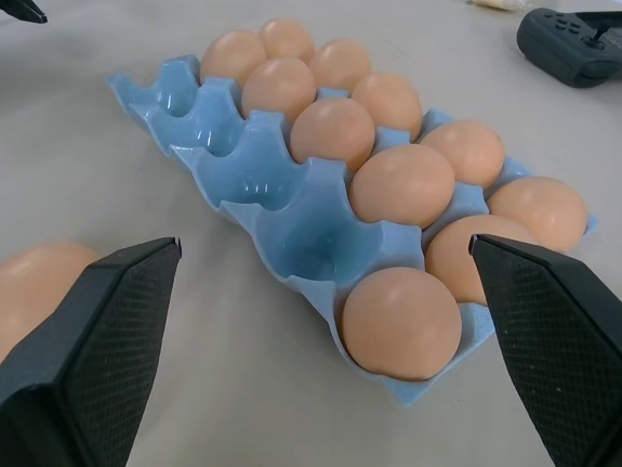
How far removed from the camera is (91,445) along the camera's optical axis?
0.06m

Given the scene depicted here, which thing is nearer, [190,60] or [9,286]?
[9,286]

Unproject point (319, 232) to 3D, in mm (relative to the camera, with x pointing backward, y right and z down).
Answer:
(-196, 4, -1)

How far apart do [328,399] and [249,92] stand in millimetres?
169

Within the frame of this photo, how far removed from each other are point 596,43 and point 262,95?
284 millimetres

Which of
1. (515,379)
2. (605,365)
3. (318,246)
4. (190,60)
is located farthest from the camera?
(190,60)

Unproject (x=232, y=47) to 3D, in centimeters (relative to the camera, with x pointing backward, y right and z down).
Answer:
(-25.9, -4.8, -11.4)

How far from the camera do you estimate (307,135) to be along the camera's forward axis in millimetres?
212

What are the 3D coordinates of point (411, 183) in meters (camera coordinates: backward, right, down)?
(-0.180, 0.042, -0.021)

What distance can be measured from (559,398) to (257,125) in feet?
0.59

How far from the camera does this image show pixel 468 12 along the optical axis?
0.44 m

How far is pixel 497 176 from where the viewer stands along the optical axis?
0.21 metres

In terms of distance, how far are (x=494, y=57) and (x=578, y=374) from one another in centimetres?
36.7

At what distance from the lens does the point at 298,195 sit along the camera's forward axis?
7.44 inches

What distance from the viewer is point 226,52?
258 mm

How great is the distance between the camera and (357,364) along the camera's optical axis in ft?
0.49

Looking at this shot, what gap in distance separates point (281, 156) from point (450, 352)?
0.12 m

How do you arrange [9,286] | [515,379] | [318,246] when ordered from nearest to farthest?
[515,379]
[9,286]
[318,246]

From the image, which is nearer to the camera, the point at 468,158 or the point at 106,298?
the point at 106,298

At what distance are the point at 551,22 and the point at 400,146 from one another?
0.857 ft

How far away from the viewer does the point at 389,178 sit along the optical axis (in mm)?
181

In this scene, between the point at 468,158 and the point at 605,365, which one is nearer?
the point at 605,365

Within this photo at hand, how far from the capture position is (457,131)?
206 millimetres
